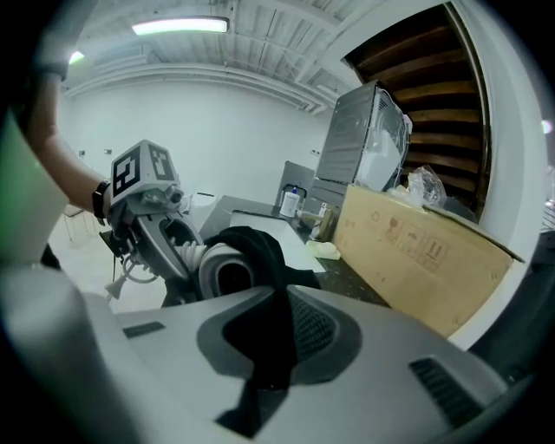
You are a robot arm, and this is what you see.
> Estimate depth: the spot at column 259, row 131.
2065 mm
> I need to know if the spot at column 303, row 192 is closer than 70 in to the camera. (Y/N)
N
